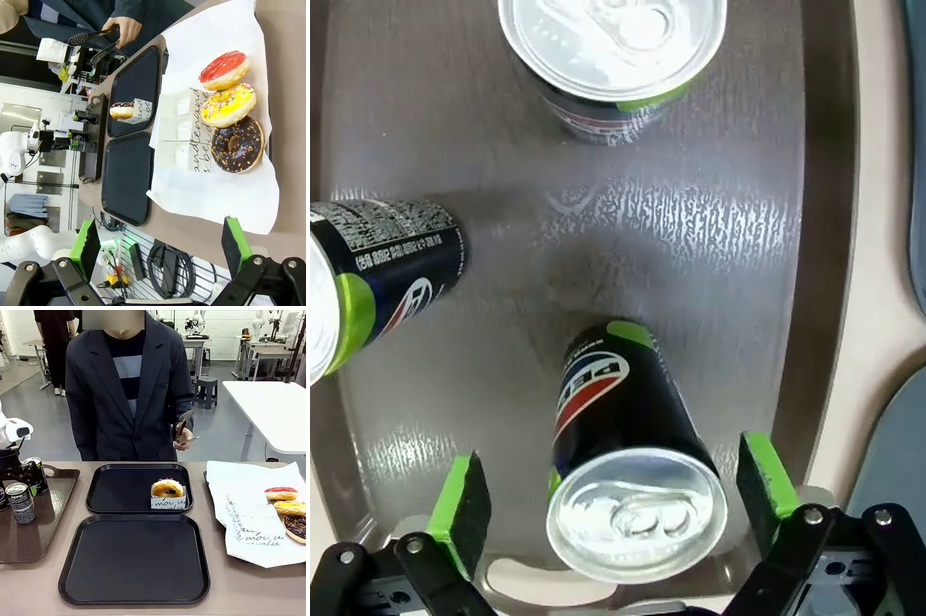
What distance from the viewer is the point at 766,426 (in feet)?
0.823

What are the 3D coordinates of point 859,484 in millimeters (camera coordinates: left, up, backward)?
(-164, -117, -269)

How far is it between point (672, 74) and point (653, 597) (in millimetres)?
296

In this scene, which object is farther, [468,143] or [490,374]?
[490,374]

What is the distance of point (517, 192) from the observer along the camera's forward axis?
212mm

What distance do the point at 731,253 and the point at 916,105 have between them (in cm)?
14.3

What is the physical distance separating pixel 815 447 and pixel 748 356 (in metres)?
0.064

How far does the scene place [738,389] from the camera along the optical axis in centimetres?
24.4

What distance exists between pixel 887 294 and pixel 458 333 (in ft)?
0.782

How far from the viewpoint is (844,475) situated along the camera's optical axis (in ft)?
0.881

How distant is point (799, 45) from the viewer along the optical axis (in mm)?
197

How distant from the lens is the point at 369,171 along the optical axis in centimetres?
20.5

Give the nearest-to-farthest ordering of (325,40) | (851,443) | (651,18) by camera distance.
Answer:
1. (651,18)
2. (325,40)
3. (851,443)

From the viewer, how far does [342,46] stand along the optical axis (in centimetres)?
18.6

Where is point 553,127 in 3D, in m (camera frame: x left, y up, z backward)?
(0.029, 0.084, -0.204)

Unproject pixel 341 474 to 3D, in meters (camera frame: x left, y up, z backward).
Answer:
(0.173, -0.105, -0.245)

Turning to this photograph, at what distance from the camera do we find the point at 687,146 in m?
0.209

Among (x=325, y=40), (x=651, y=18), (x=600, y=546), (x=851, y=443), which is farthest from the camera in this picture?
(x=851, y=443)

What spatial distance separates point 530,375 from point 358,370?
0.333ft

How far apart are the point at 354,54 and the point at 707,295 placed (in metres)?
0.222

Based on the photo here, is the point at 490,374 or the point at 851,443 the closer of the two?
the point at 490,374

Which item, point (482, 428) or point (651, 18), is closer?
point (651, 18)

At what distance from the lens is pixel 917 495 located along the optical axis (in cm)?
27.9
